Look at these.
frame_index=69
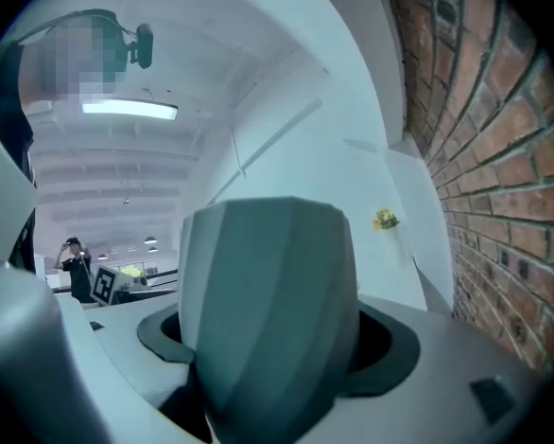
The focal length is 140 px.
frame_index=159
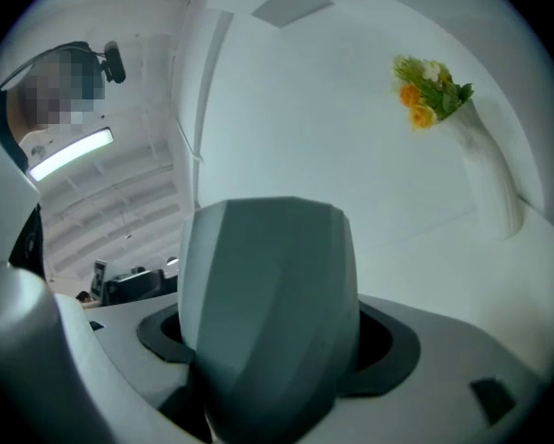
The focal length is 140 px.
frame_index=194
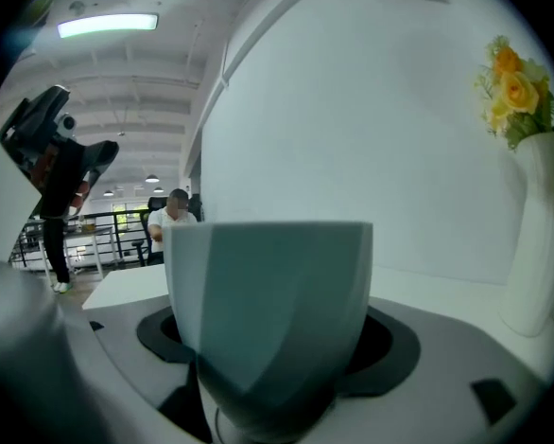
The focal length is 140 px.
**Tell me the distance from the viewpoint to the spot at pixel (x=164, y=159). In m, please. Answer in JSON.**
{"result_m": 4.37}

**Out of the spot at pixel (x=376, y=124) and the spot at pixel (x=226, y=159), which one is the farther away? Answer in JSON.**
{"result": "spot at pixel (x=226, y=159)"}

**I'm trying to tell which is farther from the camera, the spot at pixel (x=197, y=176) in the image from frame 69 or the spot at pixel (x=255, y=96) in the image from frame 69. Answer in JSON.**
{"result": "spot at pixel (x=197, y=176) in the image from frame 69"}

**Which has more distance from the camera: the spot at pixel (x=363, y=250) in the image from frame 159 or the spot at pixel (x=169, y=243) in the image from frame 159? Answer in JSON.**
{"result": "spot at pixel (x=169, y=243) in the image from frame 159"}

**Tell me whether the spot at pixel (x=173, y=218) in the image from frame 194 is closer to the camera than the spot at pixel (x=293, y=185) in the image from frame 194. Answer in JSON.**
{"result": false}

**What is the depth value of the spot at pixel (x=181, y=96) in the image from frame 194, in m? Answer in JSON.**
{"result_m": 2.16}

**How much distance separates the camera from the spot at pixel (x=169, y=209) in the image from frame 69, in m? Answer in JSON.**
{"result_m": 4.72}

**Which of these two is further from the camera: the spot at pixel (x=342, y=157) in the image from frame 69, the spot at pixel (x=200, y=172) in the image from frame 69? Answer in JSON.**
{"result": "spot at pixel (x=200, y=172) in the image from frame 69"}

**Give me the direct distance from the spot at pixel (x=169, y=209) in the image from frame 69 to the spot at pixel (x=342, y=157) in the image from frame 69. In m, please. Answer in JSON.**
{"result_m": 5.96}

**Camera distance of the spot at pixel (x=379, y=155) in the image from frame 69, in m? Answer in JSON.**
{"result_m": 0.69}

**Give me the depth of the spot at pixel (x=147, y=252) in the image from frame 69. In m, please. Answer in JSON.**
{"result_m": 4.88}

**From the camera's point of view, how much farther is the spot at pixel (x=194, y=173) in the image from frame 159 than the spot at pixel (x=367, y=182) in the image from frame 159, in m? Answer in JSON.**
{"result_m": 1.12}

